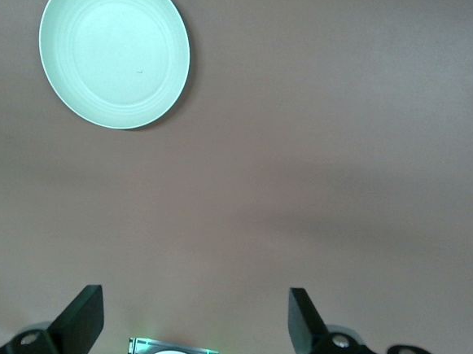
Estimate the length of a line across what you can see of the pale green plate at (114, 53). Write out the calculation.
True size ≈ 22.8 cm
Edge pixels: (40, 55), (190, 55)
Apparent size = 190 − 40 = 150 px
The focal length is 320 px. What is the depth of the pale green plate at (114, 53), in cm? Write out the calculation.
Depth = focal length × true size / apparent size = 320 × 22.8 / 150 = 48.6 cm
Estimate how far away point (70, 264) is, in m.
0.62
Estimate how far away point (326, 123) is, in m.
0.52
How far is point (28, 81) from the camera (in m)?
0.51
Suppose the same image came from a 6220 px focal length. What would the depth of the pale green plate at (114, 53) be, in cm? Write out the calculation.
Depth = focal length × true size / apparent size = 6220 × 22.8 / 150 = 945.4 cm
